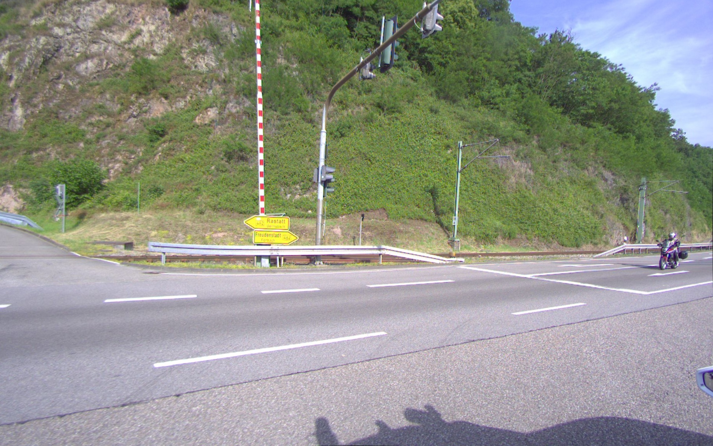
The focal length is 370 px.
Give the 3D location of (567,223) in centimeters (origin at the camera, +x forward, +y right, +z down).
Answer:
(3607, 2059, -18)

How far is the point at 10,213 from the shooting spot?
25.1 meters

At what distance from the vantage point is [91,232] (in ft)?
62.6

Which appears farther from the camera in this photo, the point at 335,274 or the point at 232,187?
the point at 232,187

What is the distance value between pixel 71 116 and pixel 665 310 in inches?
1762

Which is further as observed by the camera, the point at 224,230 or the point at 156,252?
the point at 224,230

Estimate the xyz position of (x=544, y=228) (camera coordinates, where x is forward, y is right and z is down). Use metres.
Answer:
(33.19, 16.81, 0.21)

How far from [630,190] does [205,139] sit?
49.3m

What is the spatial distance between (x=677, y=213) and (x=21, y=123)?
9084 cm

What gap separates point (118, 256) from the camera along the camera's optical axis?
43.5 ft

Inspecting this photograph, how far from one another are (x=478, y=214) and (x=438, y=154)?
289 inches

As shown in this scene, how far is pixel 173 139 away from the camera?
3106cm

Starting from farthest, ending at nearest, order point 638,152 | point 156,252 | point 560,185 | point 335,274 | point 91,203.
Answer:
1. point 638,152
2. point 560,185
3. point 91,203
4. point 156,252
5. point 335,274

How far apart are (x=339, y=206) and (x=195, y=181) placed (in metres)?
10.5

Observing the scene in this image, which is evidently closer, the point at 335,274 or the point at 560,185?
the point at 335,274

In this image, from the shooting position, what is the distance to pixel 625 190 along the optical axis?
4559 centimetres

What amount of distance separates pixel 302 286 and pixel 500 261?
37.7 ft

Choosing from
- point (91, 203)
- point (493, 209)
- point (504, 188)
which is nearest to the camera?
point (91, 203)

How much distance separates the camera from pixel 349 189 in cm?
2964

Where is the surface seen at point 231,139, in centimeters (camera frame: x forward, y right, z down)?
(2950, -1026, -666)

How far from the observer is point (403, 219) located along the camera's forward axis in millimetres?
28364

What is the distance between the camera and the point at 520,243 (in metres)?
30.9

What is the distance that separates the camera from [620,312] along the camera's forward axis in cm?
704
